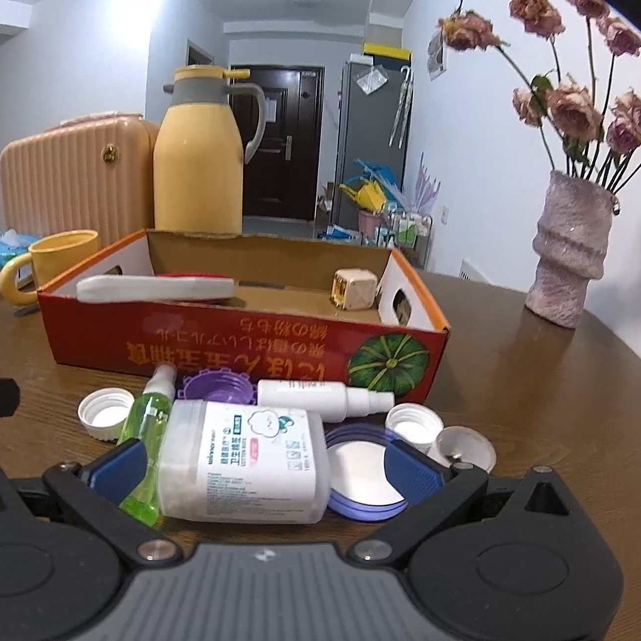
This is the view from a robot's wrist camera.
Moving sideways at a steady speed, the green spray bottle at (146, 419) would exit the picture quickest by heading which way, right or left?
left
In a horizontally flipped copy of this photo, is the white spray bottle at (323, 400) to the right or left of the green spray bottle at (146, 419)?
left
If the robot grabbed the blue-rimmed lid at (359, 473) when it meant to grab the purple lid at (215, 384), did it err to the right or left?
right
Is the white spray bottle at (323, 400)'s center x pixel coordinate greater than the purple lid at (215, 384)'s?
yes
